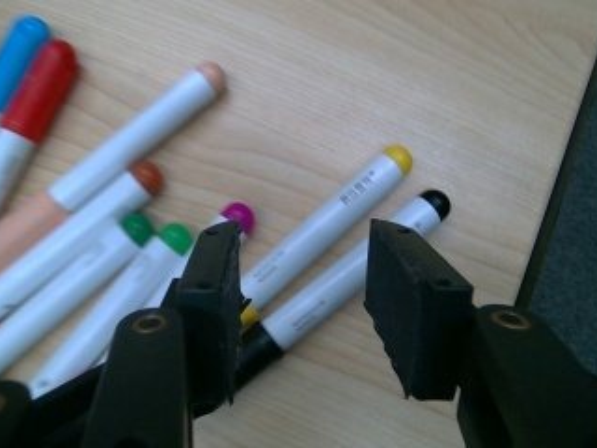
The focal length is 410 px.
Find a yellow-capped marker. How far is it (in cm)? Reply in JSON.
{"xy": [333, 228], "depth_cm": 16.7}
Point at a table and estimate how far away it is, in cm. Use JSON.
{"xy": [437, 84], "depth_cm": 18.4}
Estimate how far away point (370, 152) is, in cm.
18.0
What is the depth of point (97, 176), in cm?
16.8
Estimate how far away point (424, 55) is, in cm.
18.7
